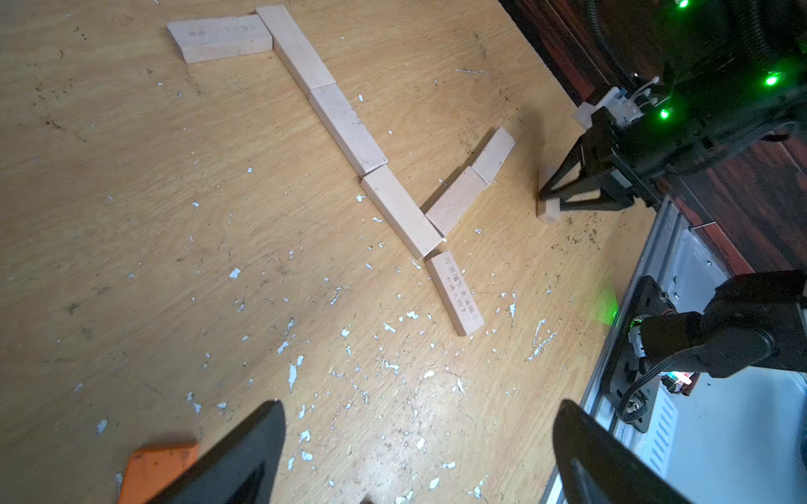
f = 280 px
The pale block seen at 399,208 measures 3 cm across.
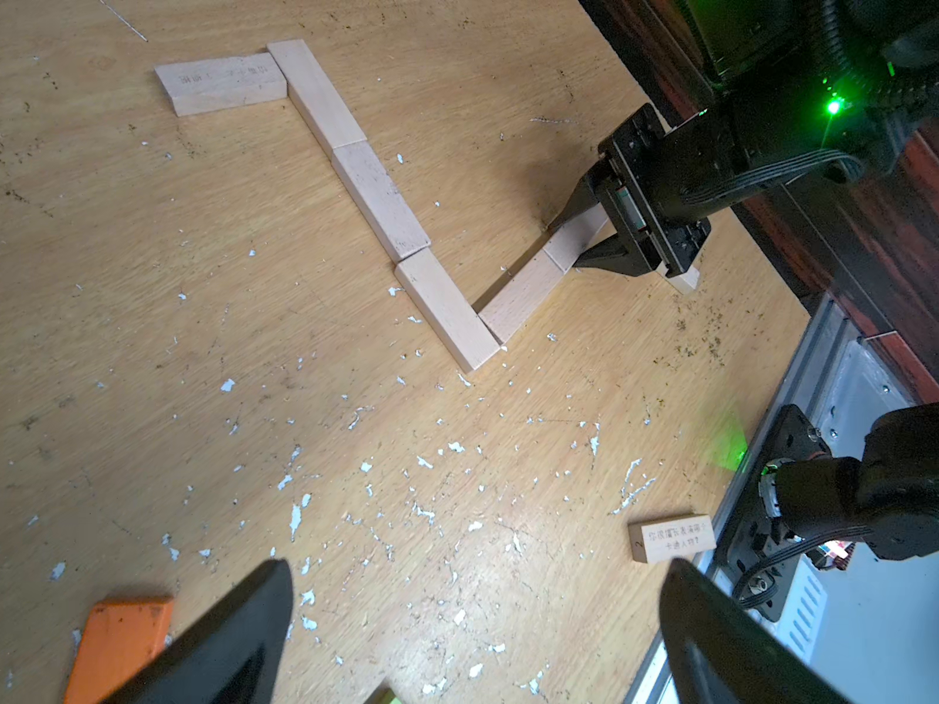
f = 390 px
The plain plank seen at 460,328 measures 3 cm across.
